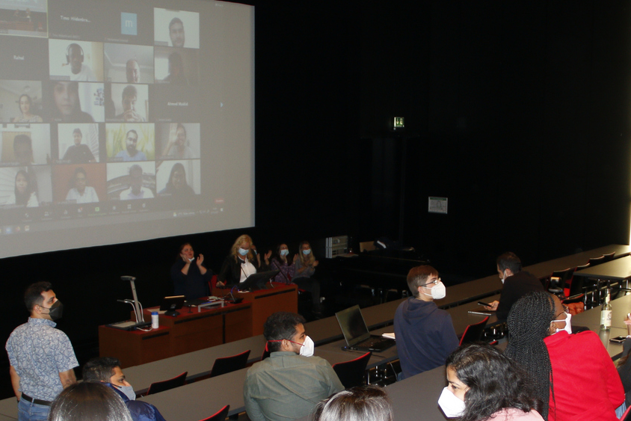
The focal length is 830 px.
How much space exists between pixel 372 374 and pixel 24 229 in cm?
410

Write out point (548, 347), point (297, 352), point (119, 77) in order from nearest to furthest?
point (548, 347)
point (297, 352)
point (119, 77)

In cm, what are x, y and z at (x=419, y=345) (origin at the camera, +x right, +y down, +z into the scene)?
(66, 86, 517)

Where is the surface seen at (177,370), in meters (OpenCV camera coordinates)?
(-0.94, 1.09, 5.58)

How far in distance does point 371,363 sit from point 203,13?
5.46m

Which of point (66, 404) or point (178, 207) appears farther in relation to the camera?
point (178, 207)

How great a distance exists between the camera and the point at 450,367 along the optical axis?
113 inches

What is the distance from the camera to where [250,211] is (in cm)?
1053

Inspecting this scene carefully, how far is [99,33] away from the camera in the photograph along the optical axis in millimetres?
8613

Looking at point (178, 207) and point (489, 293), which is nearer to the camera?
point (489, 293)

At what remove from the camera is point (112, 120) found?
28.7 feet

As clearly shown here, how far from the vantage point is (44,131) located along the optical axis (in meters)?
8.24

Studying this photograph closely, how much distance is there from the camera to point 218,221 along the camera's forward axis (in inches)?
398

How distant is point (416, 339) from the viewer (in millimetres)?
5167

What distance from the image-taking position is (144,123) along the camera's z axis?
29.8ft

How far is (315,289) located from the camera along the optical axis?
10.5 metres

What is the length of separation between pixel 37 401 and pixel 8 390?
3.35 m

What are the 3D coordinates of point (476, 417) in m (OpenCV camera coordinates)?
(0.55, 0.70, 2.73)

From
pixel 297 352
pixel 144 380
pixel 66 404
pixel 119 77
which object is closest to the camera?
pixel 66 404

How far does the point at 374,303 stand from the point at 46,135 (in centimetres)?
521

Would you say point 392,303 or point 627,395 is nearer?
point 627,395

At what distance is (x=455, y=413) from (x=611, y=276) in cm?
608

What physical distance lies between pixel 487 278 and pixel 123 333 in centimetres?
367
